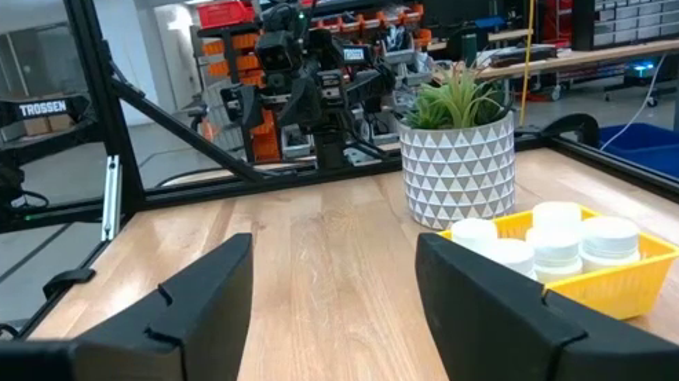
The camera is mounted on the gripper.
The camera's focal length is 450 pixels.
Prompt: Is the gripper to the left of the yellow basket at (620,289) in the image? Yes or no?
Response: Yes

Prompt: How far left or right of the fingertips is the patterned plant pot at (457,160)? A rough figure will do. Tell me briefly.
Response: 17 cm to the right.

Prompt: How far forward must the end effector still travel before its fingertips draw level with the yellow basket at (620,289)? A rough figure will do. Tell me briefly.
Response: Still 17 cm.

Prompt: In the direction the gripper is pointing, how far off is the patterned plant pot at (457,160)? A rough figure will do. Tell me briefly.
Response: 38 cm more.

Prompt: Give the vertical distance between the gripper's pointing direction and the yellow basket at (620,289) in the hand-mounted camera view. A rough figure will do. Tell me briefly.
Response: 13 cm down.

